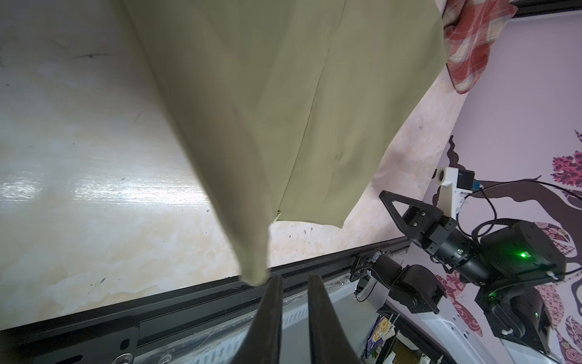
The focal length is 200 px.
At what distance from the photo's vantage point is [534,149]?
1.883ft

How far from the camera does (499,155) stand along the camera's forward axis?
2.046 feet

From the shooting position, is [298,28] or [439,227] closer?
[298,28]

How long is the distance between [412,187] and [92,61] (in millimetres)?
665

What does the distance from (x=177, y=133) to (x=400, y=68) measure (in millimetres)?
340

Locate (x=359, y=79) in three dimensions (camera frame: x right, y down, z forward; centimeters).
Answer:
(9.4, -12.6, 28.9)

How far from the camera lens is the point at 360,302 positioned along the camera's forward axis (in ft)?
1.970

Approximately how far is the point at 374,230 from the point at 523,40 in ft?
2.356

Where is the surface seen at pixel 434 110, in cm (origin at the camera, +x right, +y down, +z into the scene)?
(35.3, -14.9, 50.8)

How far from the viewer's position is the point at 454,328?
405 millimetres

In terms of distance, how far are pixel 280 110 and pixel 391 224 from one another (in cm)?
49.3

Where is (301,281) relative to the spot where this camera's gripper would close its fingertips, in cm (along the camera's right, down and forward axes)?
(1.4, 12.9, 26.8)

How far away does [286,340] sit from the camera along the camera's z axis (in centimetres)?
39.2

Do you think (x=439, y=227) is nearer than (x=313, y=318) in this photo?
No

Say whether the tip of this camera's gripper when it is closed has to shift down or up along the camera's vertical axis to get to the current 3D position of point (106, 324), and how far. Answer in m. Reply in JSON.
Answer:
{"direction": "down", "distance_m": 0.079}

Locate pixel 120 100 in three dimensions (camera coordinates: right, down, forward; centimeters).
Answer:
(-12.1, -4.8, 14.0)

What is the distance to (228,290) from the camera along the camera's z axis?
0.262 meters

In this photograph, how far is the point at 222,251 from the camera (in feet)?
0.772

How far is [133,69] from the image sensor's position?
0.457 ft

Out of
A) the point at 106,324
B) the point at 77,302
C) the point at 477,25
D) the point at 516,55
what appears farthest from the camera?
the point at 516,55

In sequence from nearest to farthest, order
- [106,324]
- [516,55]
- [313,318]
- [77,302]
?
[313,318], [77,302], [106,324], [516,55]

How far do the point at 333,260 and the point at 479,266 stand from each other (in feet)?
0.778

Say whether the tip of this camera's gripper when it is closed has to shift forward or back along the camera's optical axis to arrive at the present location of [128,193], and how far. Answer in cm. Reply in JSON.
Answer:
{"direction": "forward", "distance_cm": 6.6}

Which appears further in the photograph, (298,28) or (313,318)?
(298,28)

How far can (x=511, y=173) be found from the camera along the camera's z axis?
601mm

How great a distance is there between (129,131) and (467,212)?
34.38 inches

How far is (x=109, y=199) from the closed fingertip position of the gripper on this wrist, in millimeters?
156
